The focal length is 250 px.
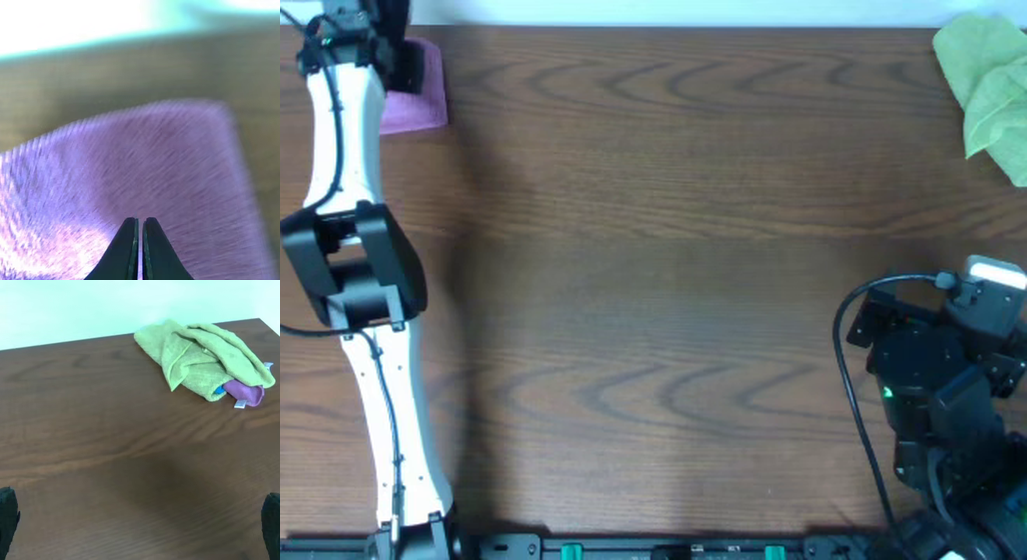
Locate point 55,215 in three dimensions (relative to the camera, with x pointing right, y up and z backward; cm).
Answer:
(-4.9, -4.4, -14.7)

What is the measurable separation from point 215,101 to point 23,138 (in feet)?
0.452

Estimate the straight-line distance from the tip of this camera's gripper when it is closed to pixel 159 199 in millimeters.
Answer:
49

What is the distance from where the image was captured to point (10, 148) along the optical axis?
186 mm

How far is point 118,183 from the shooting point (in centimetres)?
14.6

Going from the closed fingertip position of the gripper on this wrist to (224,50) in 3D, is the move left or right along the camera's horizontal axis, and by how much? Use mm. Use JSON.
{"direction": "right", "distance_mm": 57}

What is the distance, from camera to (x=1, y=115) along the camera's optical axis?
193 mm

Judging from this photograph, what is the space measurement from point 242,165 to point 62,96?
0.131 meters

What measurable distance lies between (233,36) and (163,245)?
0.148 meters

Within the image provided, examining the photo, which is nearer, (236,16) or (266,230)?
(266,230)

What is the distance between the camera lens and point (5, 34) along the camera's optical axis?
0.680ft

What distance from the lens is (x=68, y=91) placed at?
18.4 cm

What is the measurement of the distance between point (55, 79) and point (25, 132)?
0.148ft

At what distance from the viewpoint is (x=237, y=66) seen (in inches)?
6.38

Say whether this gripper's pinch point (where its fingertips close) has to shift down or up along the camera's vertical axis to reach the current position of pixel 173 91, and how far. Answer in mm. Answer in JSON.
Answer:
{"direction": "up", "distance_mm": 66}

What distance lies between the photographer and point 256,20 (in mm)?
166

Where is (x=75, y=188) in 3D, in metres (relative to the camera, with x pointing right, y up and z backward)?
(-0.038, -0.028, -0.147)

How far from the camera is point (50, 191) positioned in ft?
0.482

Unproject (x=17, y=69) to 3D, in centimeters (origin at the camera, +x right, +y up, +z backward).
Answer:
(-9.6, 5.5, -19.7)

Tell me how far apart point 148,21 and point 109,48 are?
0.034 m

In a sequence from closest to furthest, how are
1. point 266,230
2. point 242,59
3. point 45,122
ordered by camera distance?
point 266,230
point 242,59
point 45,122

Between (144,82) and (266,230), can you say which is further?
(144,82)

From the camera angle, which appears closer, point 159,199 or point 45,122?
point 159,199

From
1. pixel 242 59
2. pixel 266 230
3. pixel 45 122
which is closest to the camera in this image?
pixel 266 230

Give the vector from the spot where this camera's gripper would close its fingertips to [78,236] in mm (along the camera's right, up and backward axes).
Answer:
(-35, -23, -53)

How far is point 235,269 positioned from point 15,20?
0.783 feet

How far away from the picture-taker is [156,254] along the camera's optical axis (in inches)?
2.53
